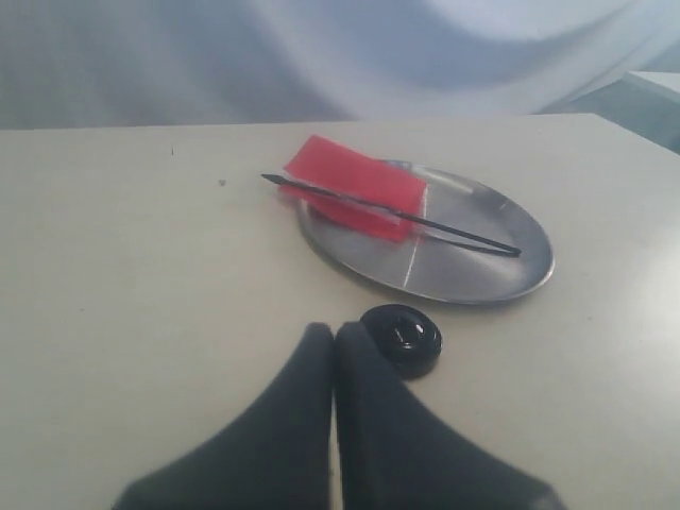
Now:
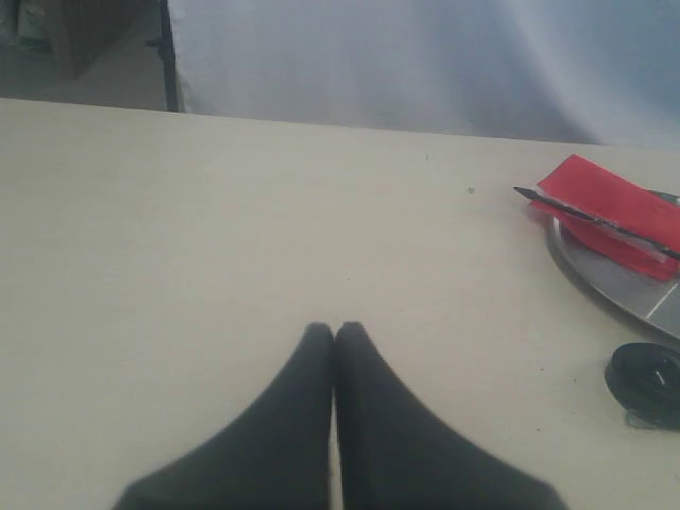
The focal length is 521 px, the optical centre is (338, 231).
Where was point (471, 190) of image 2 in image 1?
[222, 183]
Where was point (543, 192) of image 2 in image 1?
[289, 176]
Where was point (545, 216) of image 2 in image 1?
[294, 198]
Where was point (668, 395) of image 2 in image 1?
[407, 350]
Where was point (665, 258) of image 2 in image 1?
[399, 220]
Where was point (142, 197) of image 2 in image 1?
out of view
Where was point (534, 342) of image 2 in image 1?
[292, 329]
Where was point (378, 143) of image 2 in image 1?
[114, 145]
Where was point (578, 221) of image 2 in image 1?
[324, 199]
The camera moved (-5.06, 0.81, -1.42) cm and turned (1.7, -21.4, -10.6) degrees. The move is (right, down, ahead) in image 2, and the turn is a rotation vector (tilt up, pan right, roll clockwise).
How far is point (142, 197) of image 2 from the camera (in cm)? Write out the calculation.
Same point in image 1: out of view, so can't triangulate
Depth by eye ≈ 49.7 cm
